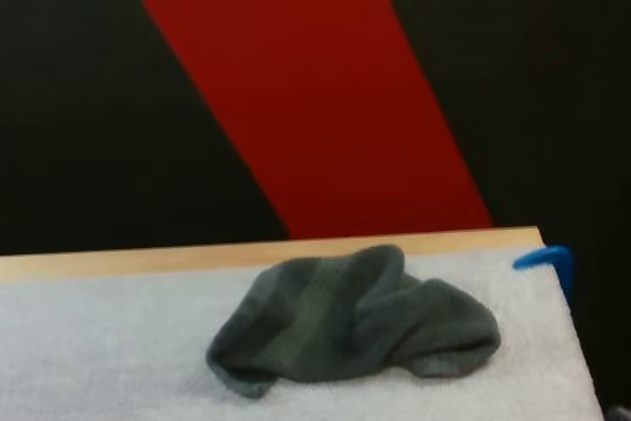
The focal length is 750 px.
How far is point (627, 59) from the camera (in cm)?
81.7
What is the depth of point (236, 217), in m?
1.011
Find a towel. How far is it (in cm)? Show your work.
Position in the image: (316, 317)
Edge pixels: (218, 333), (481, 304)
Apparent size = sqrt((481 - 218)^2 + (333 - 304)^2) = 265 px
Actual size: about 22.3 cm
Depth = focal length * actual size / apparent size = 750 * 22.3 / 265 = 63.1 cm
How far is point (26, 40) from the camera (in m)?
0.892
